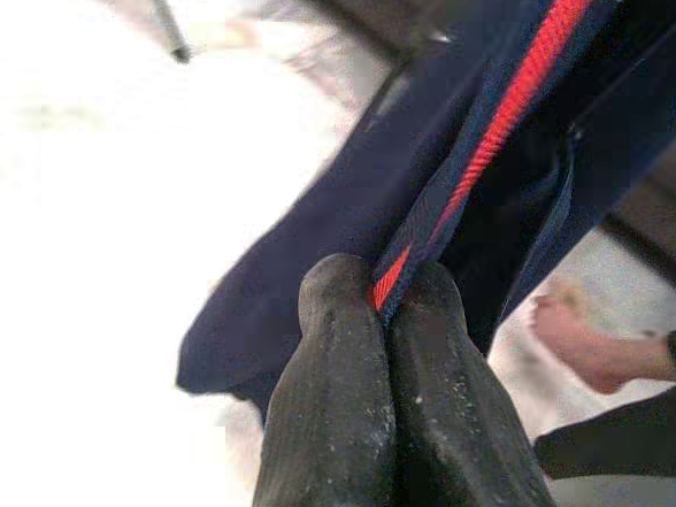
Relative to the camera, the point at <523, 44> sits at a depth of 63 millimeters.
The vector from the point at <130, 428> to the point at <112, 22> has a length of 855 millimeters.
In camera coordinates, the point at <61, 86> has a depth of 855 millimeters.
Measured from the camera, the point at <230, 239> is 795 millimeters away.
Between the point at <23, 294> and the point at <514, 347>, the one more in the foreground is the point at <23, 294>.
